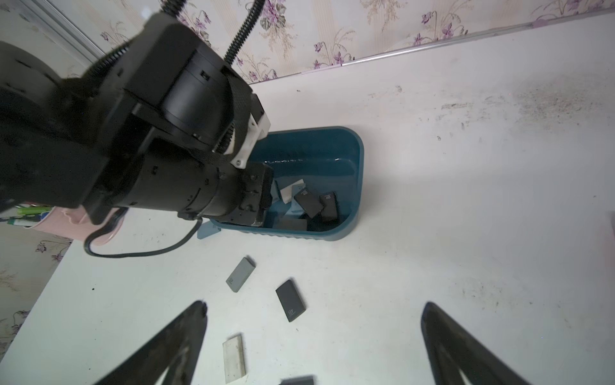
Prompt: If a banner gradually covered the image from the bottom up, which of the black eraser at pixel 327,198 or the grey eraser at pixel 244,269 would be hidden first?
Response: The grey eraser

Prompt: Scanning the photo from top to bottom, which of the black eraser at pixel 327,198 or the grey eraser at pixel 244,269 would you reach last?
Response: The grey eraser

